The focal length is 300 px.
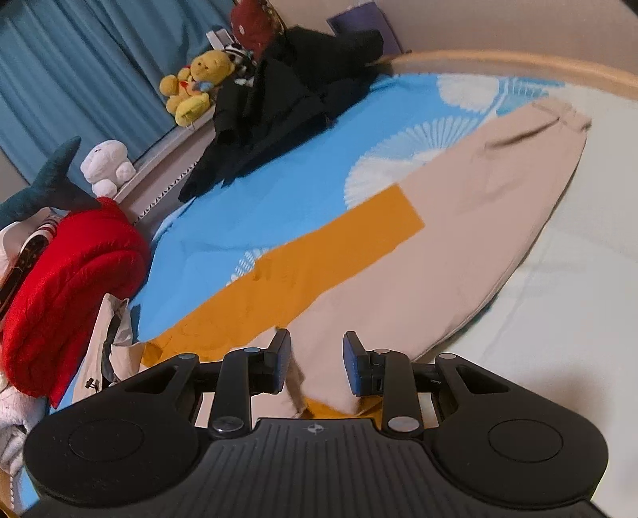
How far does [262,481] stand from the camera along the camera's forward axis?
1.62 inches

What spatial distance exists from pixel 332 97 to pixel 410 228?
19.74 inches

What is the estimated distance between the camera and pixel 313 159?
0.588 m

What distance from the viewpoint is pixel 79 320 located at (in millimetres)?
557

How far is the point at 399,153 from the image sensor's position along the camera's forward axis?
0.456m

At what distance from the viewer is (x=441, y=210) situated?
1.051 ft

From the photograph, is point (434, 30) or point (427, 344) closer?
point (427, 344)

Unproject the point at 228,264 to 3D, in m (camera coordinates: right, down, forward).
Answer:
(-0.152, -0.006, 0.494)

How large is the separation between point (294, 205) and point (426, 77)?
46.0 centimetres

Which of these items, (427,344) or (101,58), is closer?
(427,344)

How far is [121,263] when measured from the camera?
587 millimetres

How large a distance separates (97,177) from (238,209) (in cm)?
80.3

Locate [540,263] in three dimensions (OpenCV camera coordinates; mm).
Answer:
(218, -5, 233)

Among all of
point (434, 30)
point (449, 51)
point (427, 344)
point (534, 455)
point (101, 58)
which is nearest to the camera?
point (534, 455)

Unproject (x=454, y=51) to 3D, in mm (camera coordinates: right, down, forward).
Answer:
(348, -553, 554)

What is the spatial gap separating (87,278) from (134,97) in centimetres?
139.1

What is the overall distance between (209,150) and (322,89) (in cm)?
41.9

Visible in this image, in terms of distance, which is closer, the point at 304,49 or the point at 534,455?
the point at 534,455

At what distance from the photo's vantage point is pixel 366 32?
616mm

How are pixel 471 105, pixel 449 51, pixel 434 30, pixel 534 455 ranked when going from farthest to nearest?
1. pixel 434 30
2. pixel 449 51
3. pixel 471 105
4. pixel 534 455

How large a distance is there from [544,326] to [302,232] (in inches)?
13.57

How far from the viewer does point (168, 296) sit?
0.537 metres

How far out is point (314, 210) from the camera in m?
0.470
